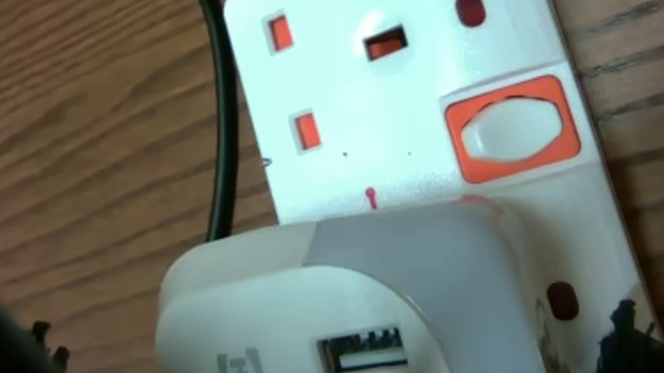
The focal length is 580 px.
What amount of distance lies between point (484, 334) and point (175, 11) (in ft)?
0.43

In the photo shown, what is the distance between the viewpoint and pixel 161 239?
0.573 feet

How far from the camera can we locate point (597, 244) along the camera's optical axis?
10.2 cm

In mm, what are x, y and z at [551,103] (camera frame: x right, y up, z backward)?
(40, 15, -103)

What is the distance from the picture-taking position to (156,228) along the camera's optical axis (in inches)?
6.90

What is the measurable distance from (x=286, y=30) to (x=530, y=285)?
7.1cm

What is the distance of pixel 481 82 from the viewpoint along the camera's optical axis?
4.10 inches

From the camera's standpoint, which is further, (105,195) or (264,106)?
(105,195)

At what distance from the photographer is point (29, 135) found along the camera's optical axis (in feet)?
0.65

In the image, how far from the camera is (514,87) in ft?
0.34

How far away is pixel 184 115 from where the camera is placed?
16.7 cm

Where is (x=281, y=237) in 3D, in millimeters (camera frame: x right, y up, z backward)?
(-8, -8, -93)

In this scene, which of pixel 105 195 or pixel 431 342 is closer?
pixel 431 342

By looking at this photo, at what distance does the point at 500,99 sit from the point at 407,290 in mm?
44

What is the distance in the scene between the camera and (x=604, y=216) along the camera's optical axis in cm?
10.2

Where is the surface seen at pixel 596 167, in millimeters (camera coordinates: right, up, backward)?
(47, 4, -103)

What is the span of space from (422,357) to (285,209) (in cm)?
5.5

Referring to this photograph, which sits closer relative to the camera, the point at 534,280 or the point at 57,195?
the point at 534,280

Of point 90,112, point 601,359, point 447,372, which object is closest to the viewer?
point 447,372

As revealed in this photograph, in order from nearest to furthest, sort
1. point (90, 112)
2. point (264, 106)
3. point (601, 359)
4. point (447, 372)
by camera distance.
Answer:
point (447, 372) < point (601, 359) < point (264, 106) < point (90, 112)

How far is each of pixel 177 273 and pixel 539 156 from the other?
0.07m

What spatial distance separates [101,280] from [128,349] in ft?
0.08

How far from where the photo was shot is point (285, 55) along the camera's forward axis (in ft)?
0.40
